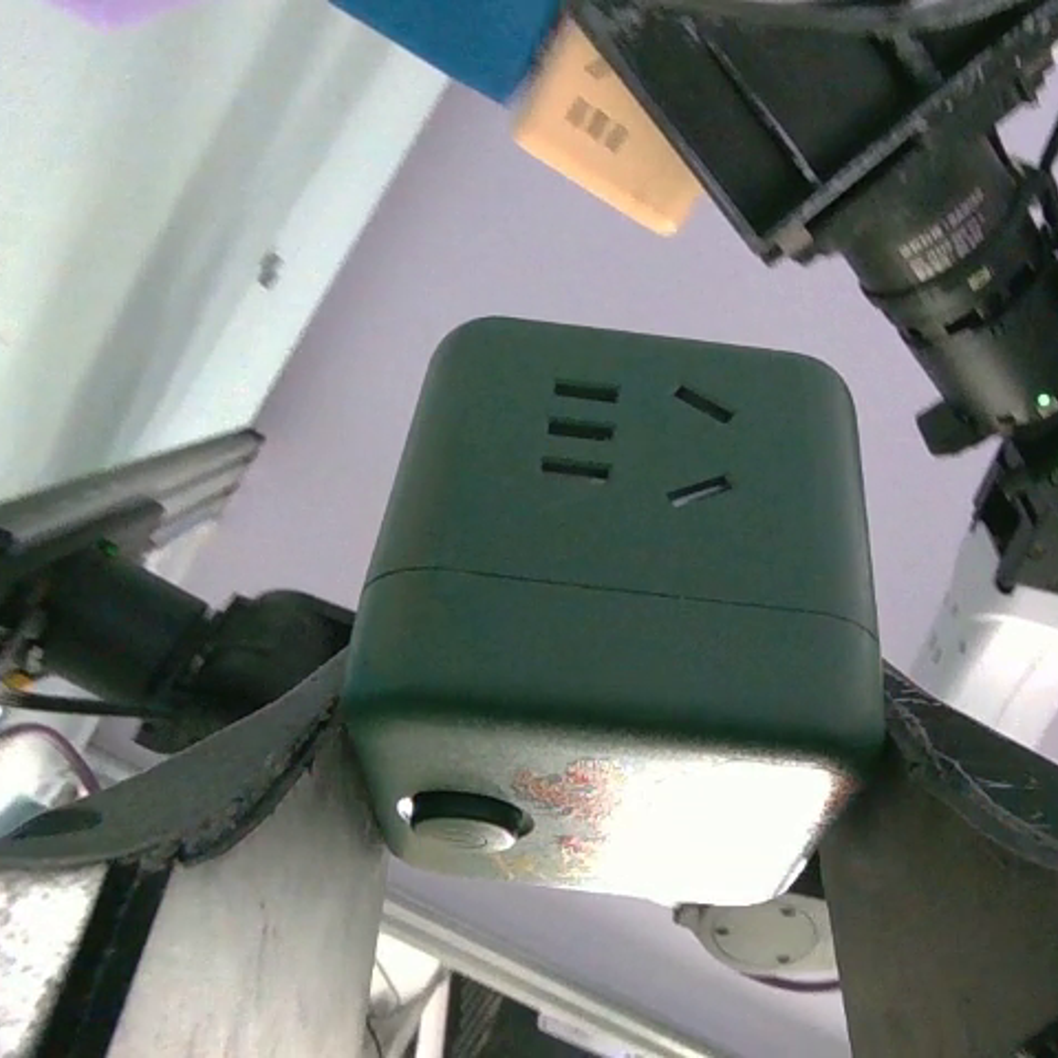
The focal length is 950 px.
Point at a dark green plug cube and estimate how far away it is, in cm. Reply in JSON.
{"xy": [616, 706], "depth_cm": 9.3}
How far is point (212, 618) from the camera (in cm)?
46.2
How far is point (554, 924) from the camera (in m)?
0.86
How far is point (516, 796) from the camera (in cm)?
10.5
